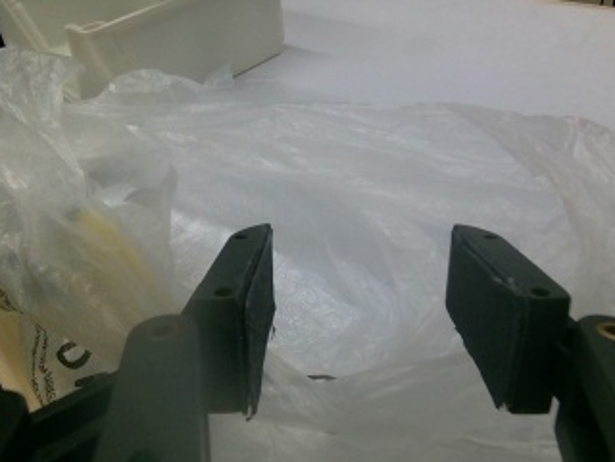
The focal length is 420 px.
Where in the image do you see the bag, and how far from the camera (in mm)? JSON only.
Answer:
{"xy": [350, 162], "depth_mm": 268}

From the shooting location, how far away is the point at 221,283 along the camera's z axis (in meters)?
0.08

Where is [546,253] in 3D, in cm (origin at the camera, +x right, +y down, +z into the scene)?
(11.6, 1.1, 19.7)

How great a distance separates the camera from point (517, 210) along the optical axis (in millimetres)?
218

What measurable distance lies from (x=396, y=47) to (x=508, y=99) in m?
0.13

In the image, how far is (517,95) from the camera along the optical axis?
0.29 meters

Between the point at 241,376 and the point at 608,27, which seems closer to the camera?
the point at 241,376

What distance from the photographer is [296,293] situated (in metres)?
0.20

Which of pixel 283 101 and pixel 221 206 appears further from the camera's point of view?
pixel 283 101

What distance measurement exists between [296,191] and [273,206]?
0.058 feet

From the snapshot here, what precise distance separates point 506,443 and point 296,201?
158mm

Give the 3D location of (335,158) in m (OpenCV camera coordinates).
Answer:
(0.018, -0.047, 0.272)

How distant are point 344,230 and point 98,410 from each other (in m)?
0.17

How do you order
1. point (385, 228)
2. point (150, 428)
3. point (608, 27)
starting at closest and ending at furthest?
point (150, 428)
point (385, 228)
point (608, 27)

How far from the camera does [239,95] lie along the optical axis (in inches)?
14.08

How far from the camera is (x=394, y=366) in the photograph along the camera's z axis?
0.549 ft

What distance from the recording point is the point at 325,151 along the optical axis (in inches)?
11.07

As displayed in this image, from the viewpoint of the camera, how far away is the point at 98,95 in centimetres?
30.8
